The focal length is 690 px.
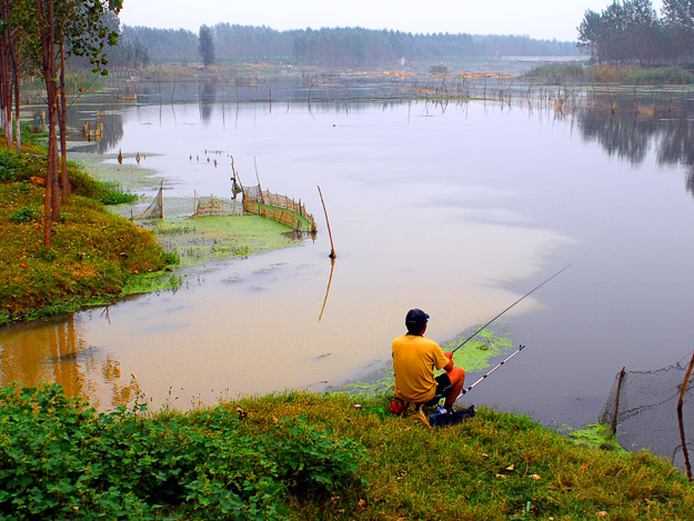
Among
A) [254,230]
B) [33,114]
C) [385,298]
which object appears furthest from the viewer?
[33,114]

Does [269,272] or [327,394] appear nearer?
[327,394]

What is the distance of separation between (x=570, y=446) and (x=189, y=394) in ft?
14.8

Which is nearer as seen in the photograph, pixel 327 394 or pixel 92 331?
pixel 327 394

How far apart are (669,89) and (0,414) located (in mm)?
75625

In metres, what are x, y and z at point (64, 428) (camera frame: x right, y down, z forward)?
(-2.05, 1.22, 5.00)

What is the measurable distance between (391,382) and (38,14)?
10.3 metres

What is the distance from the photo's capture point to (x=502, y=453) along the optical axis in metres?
6.14

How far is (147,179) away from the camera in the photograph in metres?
23.9

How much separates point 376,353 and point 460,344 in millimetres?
1228

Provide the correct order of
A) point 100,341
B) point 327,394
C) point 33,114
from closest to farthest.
point 327,394 < point 100,341 < point 33,114

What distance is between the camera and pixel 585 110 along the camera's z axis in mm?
50244

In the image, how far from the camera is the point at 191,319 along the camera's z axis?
11205 millimetres

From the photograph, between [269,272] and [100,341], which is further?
[269,272]

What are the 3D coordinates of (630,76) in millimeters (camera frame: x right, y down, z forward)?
(31423, -20460, 77074)

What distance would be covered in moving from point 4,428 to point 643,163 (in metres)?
27.9

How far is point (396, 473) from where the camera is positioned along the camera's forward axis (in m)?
5.64

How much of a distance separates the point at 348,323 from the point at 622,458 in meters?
5.56

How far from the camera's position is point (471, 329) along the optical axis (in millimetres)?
10790

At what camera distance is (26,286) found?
425 inches

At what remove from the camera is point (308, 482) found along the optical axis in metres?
5.21

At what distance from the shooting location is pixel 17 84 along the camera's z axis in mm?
22232

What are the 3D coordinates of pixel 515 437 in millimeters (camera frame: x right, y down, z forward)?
(1576, 1649, 6473)
